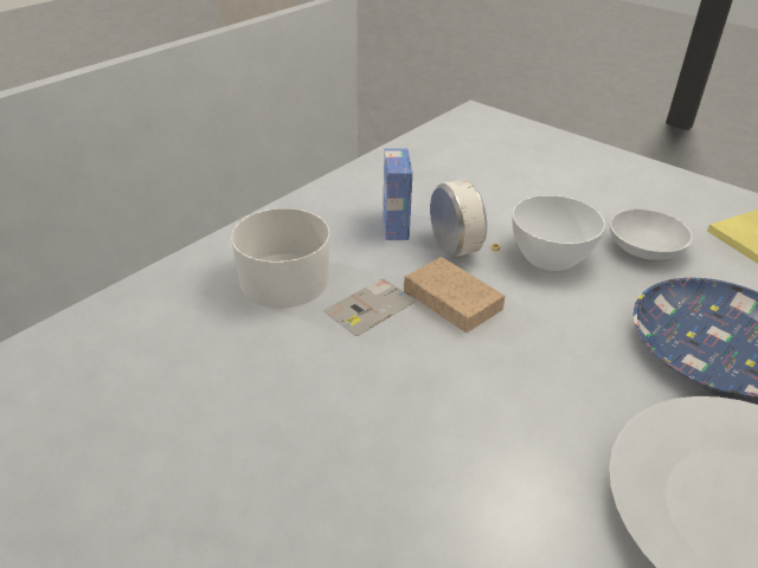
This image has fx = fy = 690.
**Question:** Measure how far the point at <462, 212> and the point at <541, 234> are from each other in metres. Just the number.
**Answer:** 0.135

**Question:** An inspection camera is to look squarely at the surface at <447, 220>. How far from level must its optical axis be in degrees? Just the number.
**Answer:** 0

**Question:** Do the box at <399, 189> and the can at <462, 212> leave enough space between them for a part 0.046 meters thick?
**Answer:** No

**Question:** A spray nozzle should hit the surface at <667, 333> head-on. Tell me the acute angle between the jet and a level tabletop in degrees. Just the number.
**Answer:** 90

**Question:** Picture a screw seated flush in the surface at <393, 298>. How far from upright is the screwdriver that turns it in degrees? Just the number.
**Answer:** 0

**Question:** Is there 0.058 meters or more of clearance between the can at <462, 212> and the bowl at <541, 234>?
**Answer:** No

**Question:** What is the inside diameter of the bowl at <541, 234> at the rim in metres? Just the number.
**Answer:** 0.100

